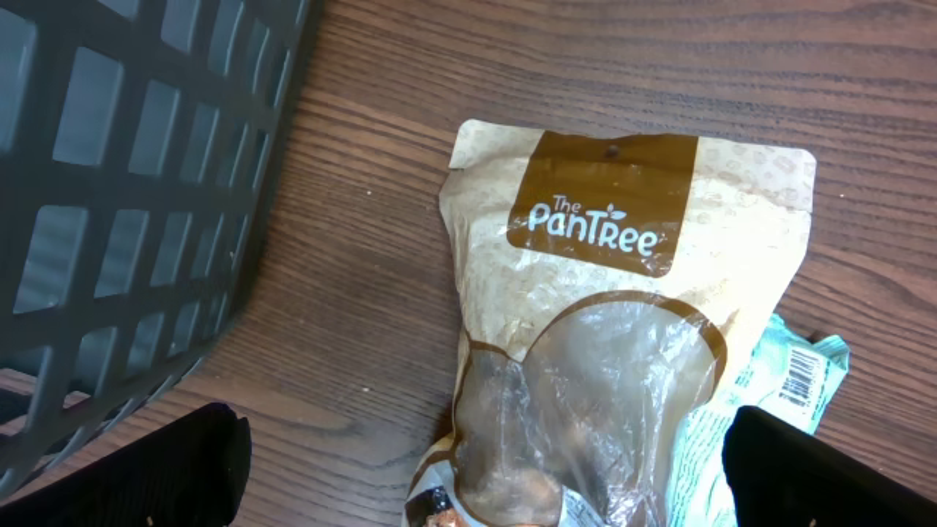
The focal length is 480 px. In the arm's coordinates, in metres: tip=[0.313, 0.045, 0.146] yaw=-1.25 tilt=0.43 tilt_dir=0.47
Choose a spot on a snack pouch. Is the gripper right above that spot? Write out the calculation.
Snack pouch: at (628, 335)
Going straight down, the gripper lands at: (484, 335)
Offset right in the picture ≈ 0.059 m
Offset up in the picture ≈ 0.003 m
Picture right, in the arm's axes = (cos(yaw), sin(yaw)) = (cos(-1.25), sin(-1.25)) = (0.315, -0.949)
Picture up, in the arm's axes = (-sin(yaw), cos(yaw)) = (0.949, 0.315)
Move = offset right × picture right + offset up × picture up = 0.059 × (0.315, -0.949) + 0.003 × (0.949, 0.315) = (0.021, -0.055) m
New position = tip + move = (0.313, 0.045) + (0.021, -0.055) = (0.334, -0.010) m
Distance to move = √(0.021² + (-0.055)²) = 0.059 m
Lined up (within 0.02 m)? 0.059 ≥ 0.02, so no
